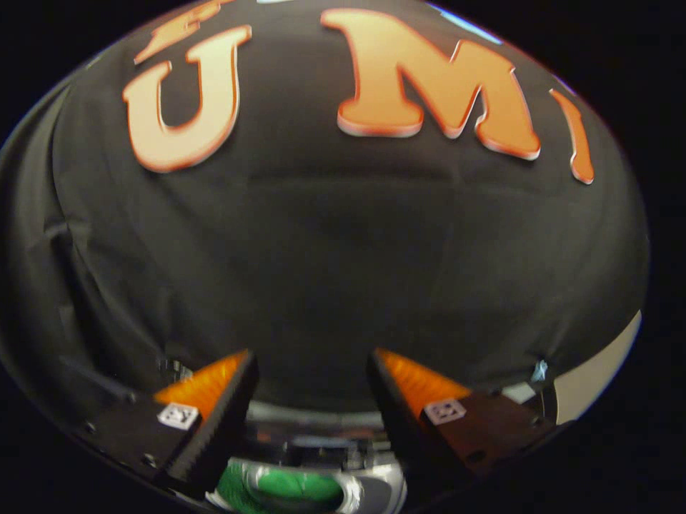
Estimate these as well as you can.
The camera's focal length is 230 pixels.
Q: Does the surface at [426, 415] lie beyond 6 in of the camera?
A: Nope.
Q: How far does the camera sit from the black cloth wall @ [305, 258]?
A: Approximately 15 in.
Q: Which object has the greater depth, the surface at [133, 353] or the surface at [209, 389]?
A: The surface at [133, 353].
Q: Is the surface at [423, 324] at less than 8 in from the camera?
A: Nope.
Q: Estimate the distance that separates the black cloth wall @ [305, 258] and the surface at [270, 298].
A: Approximately 5 in.
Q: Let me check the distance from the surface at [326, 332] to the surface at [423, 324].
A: Approximately 8 in.
